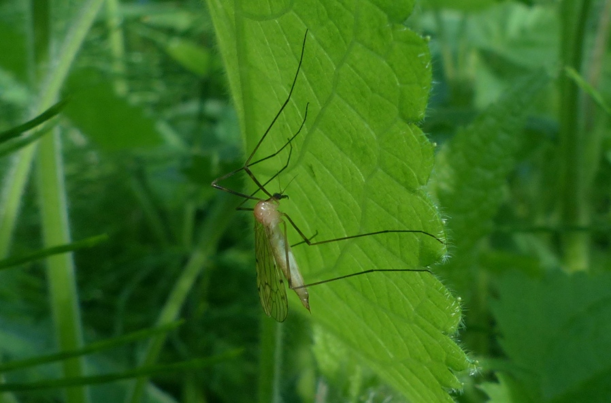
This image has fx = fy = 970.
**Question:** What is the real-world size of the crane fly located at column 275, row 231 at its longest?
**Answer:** 2.6 cm

